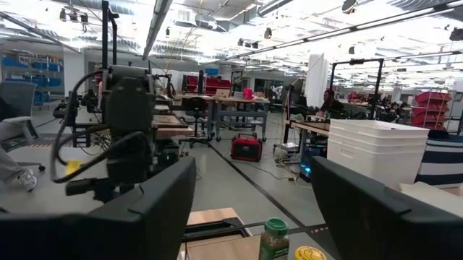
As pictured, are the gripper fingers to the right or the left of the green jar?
left
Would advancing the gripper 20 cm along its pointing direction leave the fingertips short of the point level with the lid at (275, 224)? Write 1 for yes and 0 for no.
1
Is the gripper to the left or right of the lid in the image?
left
